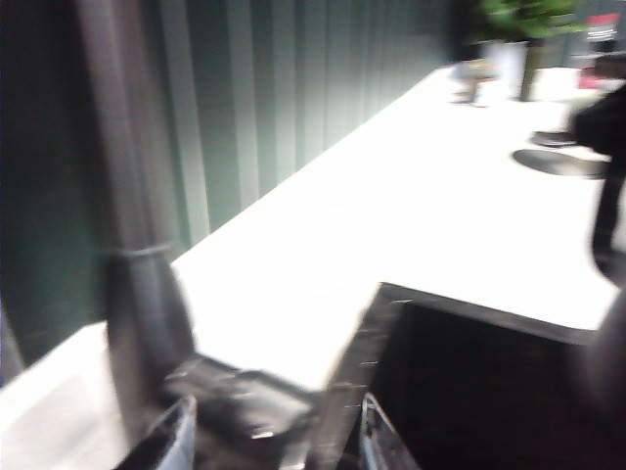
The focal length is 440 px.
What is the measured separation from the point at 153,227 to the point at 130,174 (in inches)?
0.83

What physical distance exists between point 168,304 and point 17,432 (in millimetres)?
107

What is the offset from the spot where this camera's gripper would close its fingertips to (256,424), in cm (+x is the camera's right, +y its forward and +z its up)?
(-1.4, 6.7, -3.0)

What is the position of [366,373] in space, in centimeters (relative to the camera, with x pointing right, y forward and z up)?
(3.1, 30.4, -9.4)

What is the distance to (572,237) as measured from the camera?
51.7 cm

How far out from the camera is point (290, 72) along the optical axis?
0.427 meters

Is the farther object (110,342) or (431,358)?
(431,358)

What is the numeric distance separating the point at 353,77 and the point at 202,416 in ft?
1.738

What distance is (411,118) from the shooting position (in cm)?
103.8

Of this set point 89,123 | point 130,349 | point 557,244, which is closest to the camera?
point 89,123

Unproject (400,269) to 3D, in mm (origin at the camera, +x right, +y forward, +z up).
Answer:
(78, 437, -33)

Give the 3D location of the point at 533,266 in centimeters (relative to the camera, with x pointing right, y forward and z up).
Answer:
(21.7, 45.5, -3.1)

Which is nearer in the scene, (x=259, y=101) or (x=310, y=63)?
(x=259, y=101)

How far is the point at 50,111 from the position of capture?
0.208 m

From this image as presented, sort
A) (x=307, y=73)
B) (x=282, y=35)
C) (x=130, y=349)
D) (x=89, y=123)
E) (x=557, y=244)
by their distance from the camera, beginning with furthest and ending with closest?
(x=557, y=244), (x=307, y=73), (x=282, y=35), (x=130, y=349), (x=89, y=123)

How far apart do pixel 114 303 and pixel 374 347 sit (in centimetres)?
20.7

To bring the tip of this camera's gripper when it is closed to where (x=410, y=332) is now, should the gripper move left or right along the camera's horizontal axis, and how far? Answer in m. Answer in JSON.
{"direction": "right", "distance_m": 0.087}

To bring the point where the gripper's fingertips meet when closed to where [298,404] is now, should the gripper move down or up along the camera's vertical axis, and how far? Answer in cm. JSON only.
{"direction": "down", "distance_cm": 2.5}

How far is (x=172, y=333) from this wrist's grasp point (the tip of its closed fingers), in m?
0.096

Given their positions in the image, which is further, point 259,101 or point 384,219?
point 384,219

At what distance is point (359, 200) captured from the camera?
23.36 inches

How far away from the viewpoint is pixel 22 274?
21.0 centimetres

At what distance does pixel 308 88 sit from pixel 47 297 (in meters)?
0.336

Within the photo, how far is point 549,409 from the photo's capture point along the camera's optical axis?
1.213 feet

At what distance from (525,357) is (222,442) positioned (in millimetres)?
283

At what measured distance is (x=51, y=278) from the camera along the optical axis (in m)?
0.225

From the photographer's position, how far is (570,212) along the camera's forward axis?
582 mm
